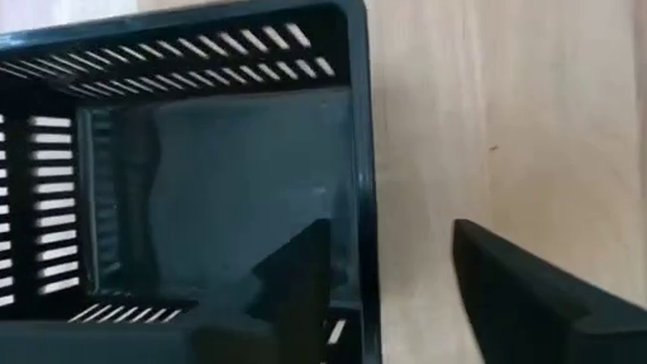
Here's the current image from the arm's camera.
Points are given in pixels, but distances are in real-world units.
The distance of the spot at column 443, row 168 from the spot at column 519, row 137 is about 27 millimeters.
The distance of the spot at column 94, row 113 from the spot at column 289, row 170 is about 95 millimeters.
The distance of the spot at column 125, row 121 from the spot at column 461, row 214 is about 144 millimeters.
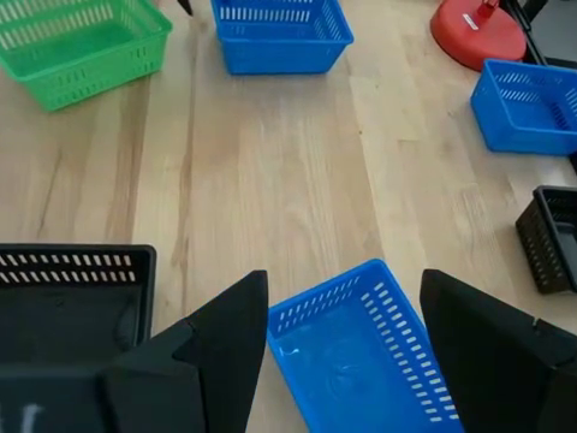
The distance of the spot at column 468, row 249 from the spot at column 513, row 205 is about 98 millimeters.
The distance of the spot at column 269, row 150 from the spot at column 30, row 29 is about 269 millimeters.
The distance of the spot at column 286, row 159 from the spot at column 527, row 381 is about 366 millimeters.
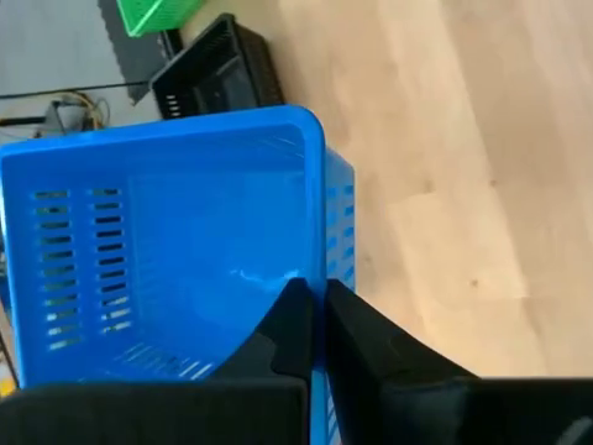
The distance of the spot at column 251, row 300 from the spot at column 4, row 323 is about 2500 millimeters.
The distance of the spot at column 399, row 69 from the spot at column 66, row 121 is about 2960 millimeters.
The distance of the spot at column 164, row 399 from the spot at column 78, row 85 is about 2940 millimeters.
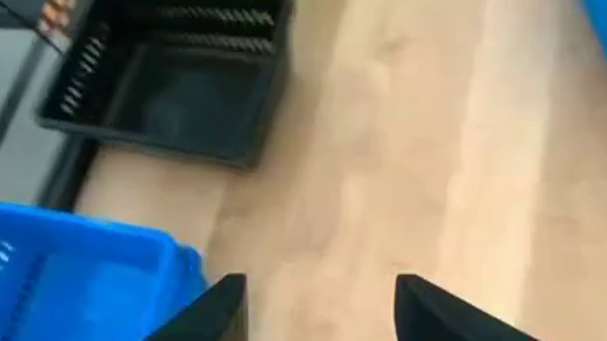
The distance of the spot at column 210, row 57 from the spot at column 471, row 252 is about 227 millimeters.
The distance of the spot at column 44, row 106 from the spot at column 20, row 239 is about 88 millimeters.
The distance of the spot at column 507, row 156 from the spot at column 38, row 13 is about 1797 millimeters.
